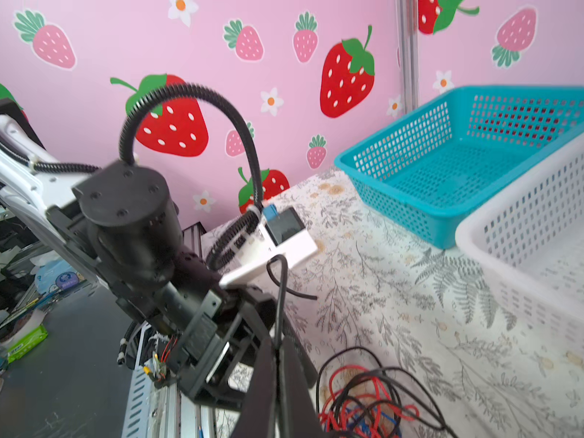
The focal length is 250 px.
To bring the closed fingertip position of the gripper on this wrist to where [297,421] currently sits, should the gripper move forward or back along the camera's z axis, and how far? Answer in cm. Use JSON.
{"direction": "back", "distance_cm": 3.5}

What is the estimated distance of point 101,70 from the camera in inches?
18.80

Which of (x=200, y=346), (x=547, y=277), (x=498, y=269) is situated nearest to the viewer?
(x=200, y=346)

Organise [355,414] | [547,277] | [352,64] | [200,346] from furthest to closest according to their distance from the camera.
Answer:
[352,64]
[547,277]
[355,414]
[200,346]

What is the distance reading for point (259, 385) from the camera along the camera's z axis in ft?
0.230

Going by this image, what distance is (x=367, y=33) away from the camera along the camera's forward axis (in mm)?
640

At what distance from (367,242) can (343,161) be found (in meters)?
0.158

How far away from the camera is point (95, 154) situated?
537 millimetres

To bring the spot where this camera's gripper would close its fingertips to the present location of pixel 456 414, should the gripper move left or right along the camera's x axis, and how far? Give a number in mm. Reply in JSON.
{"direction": "right", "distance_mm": 167}

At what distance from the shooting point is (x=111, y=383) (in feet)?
1.288

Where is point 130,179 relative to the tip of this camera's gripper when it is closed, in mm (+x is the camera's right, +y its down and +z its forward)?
(-114, -76, 81)

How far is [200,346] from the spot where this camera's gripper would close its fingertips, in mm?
100

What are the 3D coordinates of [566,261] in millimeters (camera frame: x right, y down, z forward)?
(334, 48, 321)

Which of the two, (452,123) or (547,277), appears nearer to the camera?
(547,277)

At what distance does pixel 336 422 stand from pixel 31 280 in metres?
1.242

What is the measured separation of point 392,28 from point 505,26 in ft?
0.835

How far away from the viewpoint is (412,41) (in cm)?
66.8

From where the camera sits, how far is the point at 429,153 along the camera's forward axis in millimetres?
574

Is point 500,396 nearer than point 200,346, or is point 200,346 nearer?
point 200,346

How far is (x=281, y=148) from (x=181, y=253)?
0.522 m

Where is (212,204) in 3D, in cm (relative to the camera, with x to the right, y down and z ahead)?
(-23.1, -4.0, 69.5)

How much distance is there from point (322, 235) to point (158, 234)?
1.193 feet

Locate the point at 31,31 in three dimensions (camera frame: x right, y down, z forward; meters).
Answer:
(-0.482, -0.325, 0.418)

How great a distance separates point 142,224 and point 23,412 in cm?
52.8

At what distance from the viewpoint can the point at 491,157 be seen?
1.674ft

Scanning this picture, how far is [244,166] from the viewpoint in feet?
2.226

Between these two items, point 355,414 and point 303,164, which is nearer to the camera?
point 355,414
